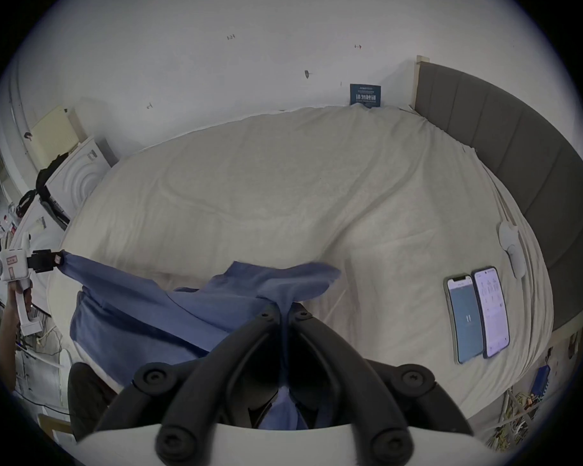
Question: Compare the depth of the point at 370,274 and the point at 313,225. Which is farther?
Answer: The point at 313,225.

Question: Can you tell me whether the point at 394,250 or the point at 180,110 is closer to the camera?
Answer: The point at 394,250.

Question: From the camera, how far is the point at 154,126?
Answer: 83.7 cm.

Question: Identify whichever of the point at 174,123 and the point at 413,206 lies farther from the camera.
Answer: The point at 174,123.

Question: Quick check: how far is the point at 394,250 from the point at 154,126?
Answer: 142.5 cm.

